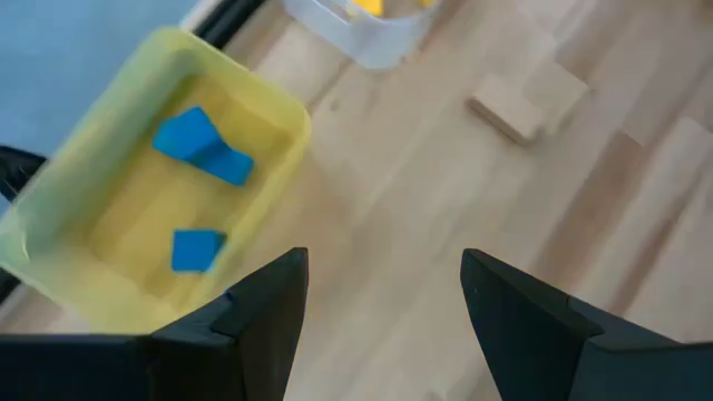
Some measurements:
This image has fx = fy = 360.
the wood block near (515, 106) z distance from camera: 0.302 m
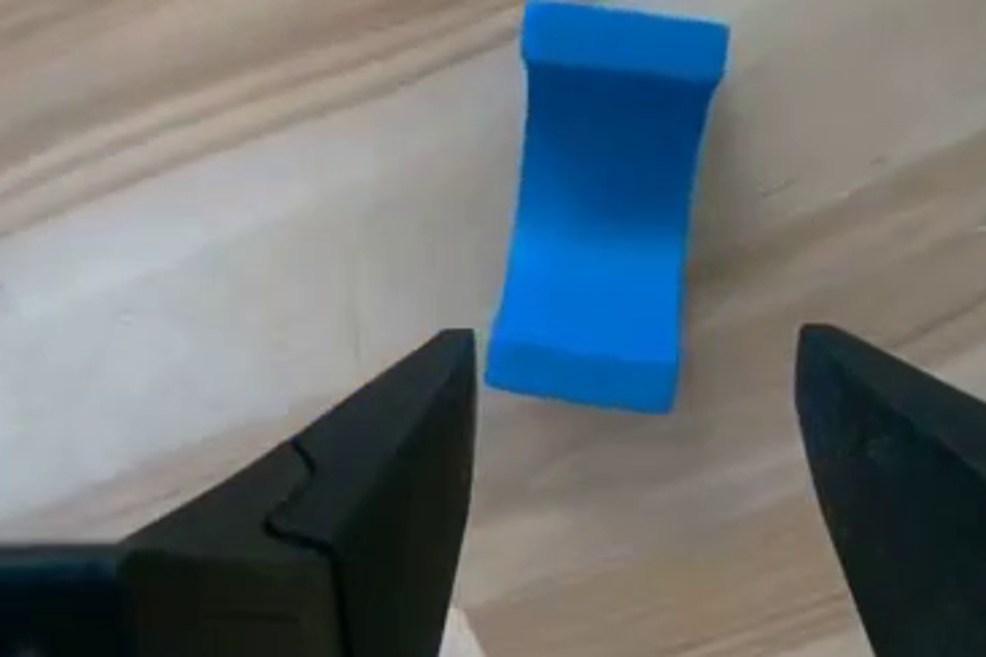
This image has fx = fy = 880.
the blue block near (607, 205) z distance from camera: 0.144 m
